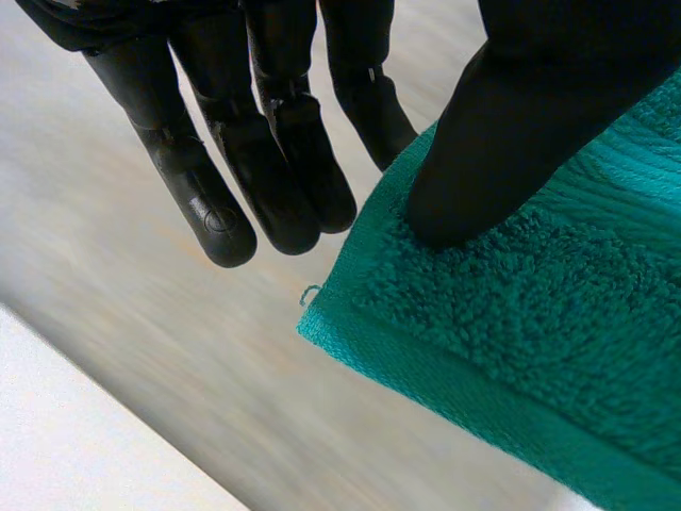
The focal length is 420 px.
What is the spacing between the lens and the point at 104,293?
0.577 metres

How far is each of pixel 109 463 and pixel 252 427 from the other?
0.646 feet

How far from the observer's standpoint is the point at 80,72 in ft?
1.993

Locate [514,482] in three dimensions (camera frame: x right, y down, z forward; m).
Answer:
(0.216, 0.280, 0.517)

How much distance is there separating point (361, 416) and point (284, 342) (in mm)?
138

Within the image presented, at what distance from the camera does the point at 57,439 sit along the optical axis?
55.3 cm

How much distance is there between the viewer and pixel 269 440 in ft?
1.785

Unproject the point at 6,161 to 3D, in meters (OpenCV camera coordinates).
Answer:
(-0.488, -0.143, 0.604)

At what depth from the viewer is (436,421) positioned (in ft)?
1.745

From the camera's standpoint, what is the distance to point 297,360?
55.1 centimetres

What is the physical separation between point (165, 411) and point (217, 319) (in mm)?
141

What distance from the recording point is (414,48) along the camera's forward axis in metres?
0.585

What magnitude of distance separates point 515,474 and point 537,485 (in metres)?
0.030

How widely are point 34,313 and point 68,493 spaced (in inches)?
9.67

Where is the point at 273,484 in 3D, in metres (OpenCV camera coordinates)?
(-0.088, 0.293, 0.538)

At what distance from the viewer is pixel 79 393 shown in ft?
1.842

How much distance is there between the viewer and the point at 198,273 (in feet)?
1.870

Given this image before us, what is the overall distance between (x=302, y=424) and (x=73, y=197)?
452mm
